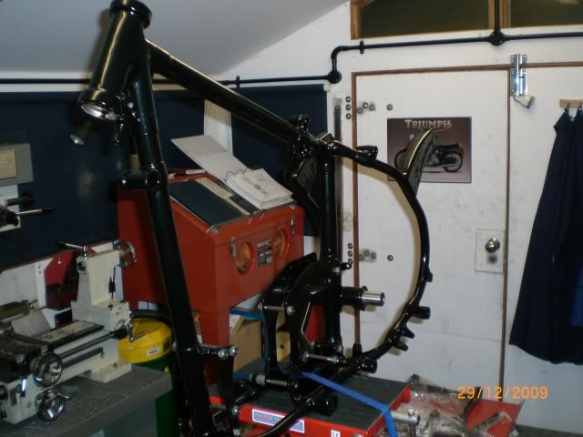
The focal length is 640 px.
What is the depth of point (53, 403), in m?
1.875
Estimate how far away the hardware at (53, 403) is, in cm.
192.2
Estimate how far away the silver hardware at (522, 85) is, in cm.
274.6
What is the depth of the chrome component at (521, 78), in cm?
274.6
